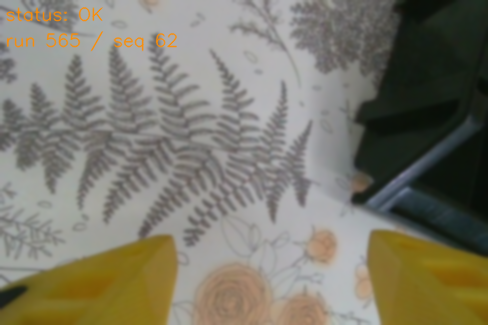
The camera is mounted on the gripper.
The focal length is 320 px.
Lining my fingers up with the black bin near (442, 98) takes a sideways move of 7.5 cm right.
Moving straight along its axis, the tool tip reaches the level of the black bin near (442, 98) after 6.0 cm.
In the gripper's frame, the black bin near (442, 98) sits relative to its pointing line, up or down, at 2.5 cm up.
